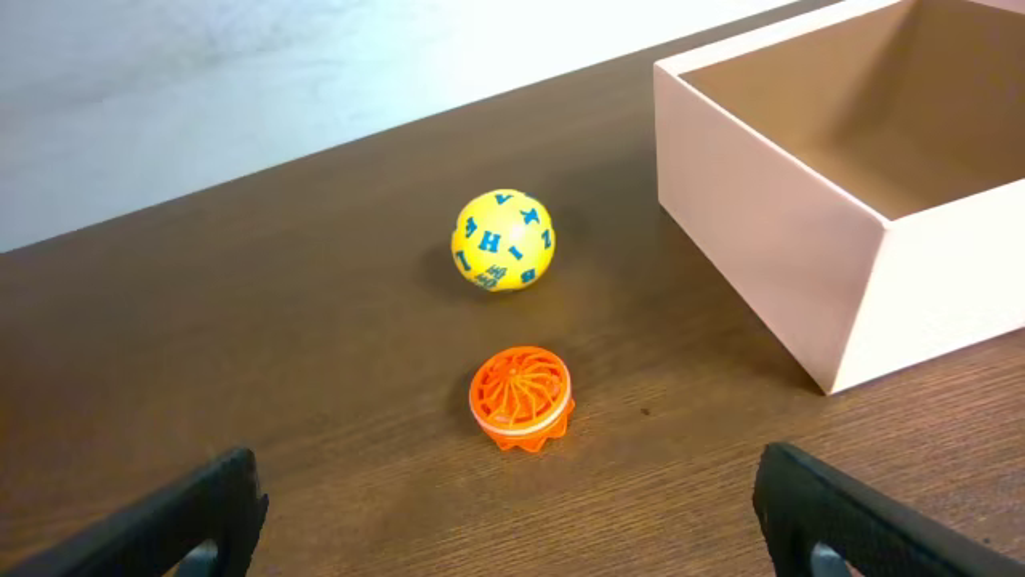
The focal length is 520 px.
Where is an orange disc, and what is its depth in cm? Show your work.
Position in the image: (521, 395)
Opposite edges: (480, 424), (567, 372)
Size in pixels = √((567 - 480)² + (424 - 372)²) = 101 px
Real size ≈ 5.0 cm
Depth = focal length · real size / size in pixels = 520 · 5.0 / 101 = 25.7 cm
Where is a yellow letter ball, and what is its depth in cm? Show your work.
Position in the image: (503, 238)
Opposite edges: (452, 240), (554, 240)
Size in pixels = 554 - 452 = 102 px
Real size ≈ 6.2 cm
Depth = focal length · real size / size in pixels = 520 · 6.2 / 102 = 31.6 cm
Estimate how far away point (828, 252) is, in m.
0.21
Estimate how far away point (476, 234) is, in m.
0.31
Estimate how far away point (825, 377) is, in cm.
24.3
